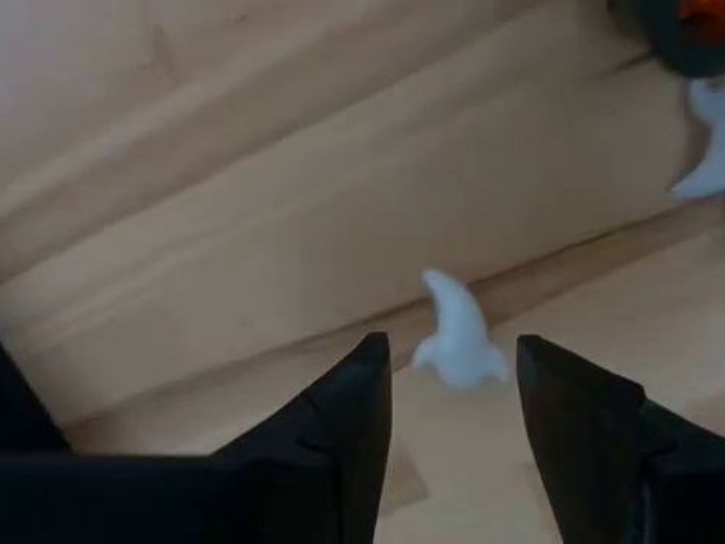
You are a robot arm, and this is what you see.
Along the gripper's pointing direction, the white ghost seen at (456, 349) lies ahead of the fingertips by 0.7 inches.
